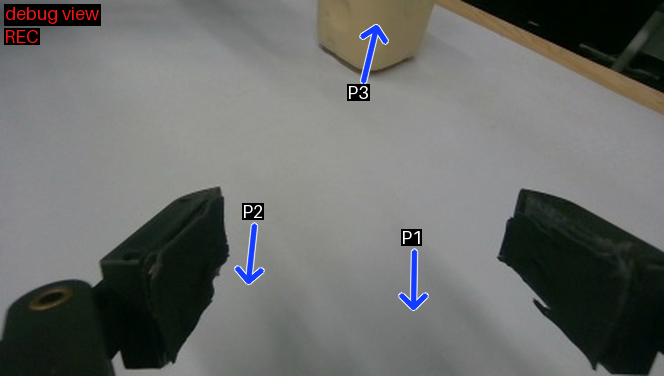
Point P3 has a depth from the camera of 27.4 cm.
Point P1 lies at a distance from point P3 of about 21.6 cm.
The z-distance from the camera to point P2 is 17.5 cm.
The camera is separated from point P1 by 17.3 cm.
